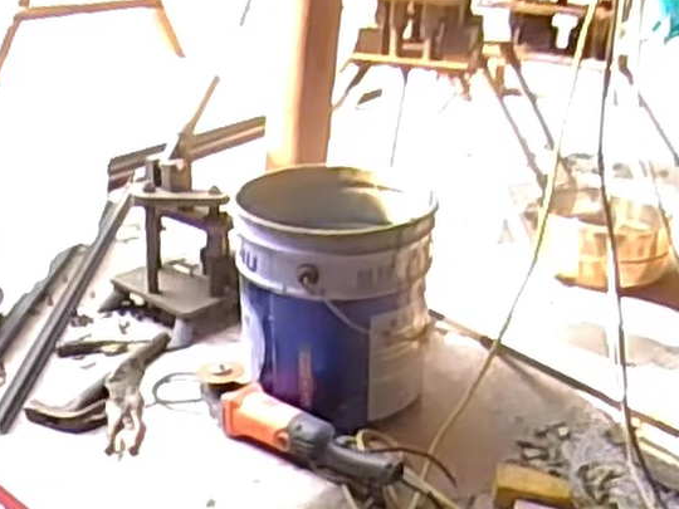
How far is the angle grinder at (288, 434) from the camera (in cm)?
132.1
